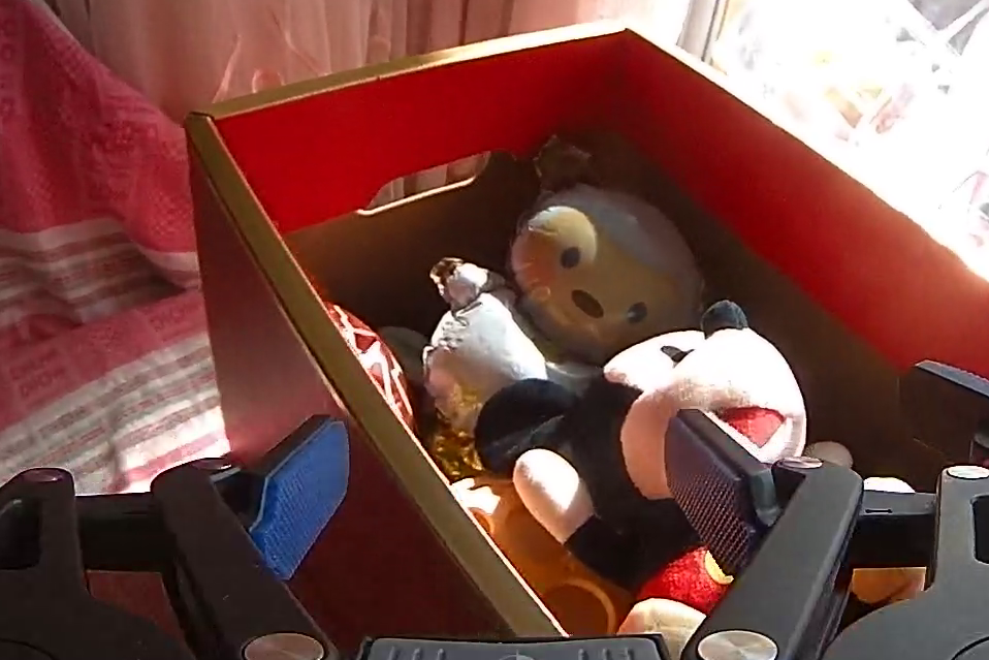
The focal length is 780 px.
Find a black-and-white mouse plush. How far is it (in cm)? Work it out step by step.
Pixel: (584, 457)
Opposite edges: (538, 519), (753, 332)
Size in the image = sqrt((753 - 538)^2 + (519 - 332)^2) = 285 px
Actual size ≈ 10.8 cm
Depth = focal length * actual size / size in the image = 780 * 10.8 / 285 = 29.6 cm
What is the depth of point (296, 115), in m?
0.32
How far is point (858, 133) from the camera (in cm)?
74.7
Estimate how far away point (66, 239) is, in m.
0.48
